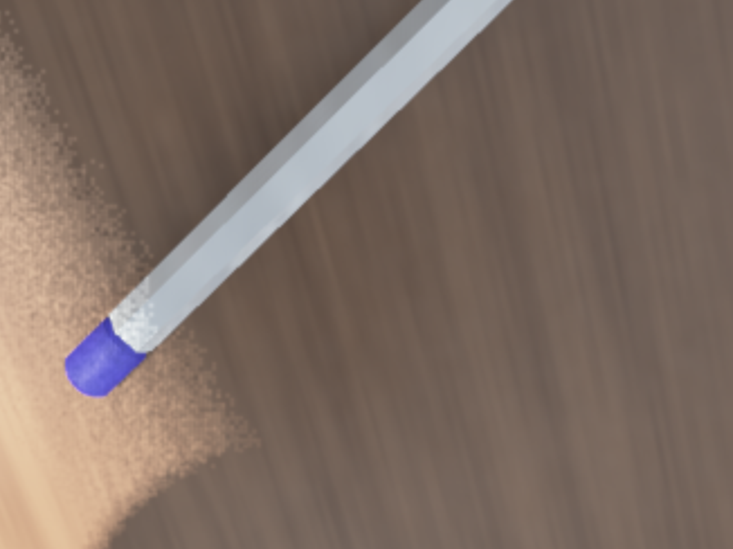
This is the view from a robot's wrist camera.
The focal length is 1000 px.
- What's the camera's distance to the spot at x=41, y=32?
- Roughly 116 millimetres
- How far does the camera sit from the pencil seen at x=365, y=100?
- Roughly 114 millimetres
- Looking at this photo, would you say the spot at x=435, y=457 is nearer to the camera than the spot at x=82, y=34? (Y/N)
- N
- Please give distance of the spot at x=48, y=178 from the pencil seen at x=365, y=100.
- Roughly 41 millimetres
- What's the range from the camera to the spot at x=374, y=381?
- Roughly 133 millimetres
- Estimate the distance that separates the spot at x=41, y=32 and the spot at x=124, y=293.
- Roughly 34 millimetres
